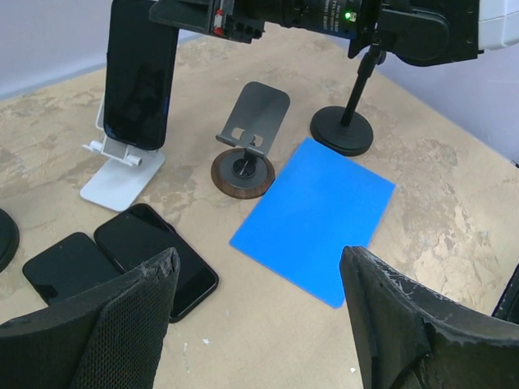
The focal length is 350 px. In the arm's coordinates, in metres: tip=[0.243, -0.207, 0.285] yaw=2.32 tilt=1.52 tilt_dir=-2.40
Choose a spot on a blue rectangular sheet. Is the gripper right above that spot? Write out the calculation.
Blue rectangular sheet: at (315, 216)
Where the gripper would land: (229, 388)
Gap right in the picture ≈ 0.097 m
Gap up in the picture ≈ 0.219 m
Picture right, in the arm's axes = (cos(yaw), sin(yaw)) = (cos(2.32), sin(2.32)) = (-0.681, 0.732)
Picture up, in the arm's axes = (-sin(yaw), cos(yaw)) = (-0.732, -0.681)
Move = gap right × picture right + gap up × picture up = 0.097 × (-0.681, 0.732) + 0.219 × (-0.732, -0.681) = (-0.226, -0.078) m
Goal = tip + move = (0.243, -0.207) + (-0.226, -0.078) = (0.017, -0.285) m
Distance to move = √((-0.226)² + (-0.078)²) = 0.239 m
Lined up (within 0.02 m)? 0.239 ≥ 0.02, so no
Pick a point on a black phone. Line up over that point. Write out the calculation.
Black phone: at (141, 46)
Where the gripper would land: (229, 388)
Gap right in the picture ≈ -0.129 m
Gap up in the picture ≈ 0.273 m
Picture right, in the arm's axes = (cos(yaw), sin(yaw)) = (cos(2.32), sin(2.32)) = (-0.681, 0.732)
Picture up, in the arm's axes = (-sin(yaw), cos(yaw)) = (-0.732, -0.681)
Move = gap right × picture right + gap up × picture up = -0.129 × (-0.681, 0.732) + 0.273 × (-0.732, -0.681) = (-0.112, -0.280) m
Goal = tip + move = (0.243, -0.207) + (-0.112, -0.280) = (0.131, -0.487) m
Distance to move = √((-0.112)² + (-0.280)²) = 0.302 m
Lined up before the move (within 0.02 m)? 0.302 ≥ 0.02, so no
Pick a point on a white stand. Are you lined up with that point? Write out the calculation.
White stand: at (112, 189)
Where the gripper would land: (229, 388)
Gap right in the picture ≈ -0.174 m
Gap up in the picture ≈ 0.220 m
Picture right, in the arm's axes = (cos(yaw), sin(yaw)) = (cos(2.32), sin(2.32)) = (-0.681, 0.732)
Picture up, in the arm's axes = (-sin(yaw), cos(yaw)) = (-0.732, -0.681)
Move = gap right × picture right + gap up × picture up = -0.174 × (-0.681, 0.732) + 0.220 × (-0.732, -0.681) = (-0.043, -0.277) m
Goal = tip + move = (0.243, -0.207) + (-0.043, -0.277) = (0.200, -0.484) m
Distance to move = √((-0.043)² + (-0.277)²) = 0.280 m
Lined up (within 0.02 m)? 0.280 ≥ 0.02, so no
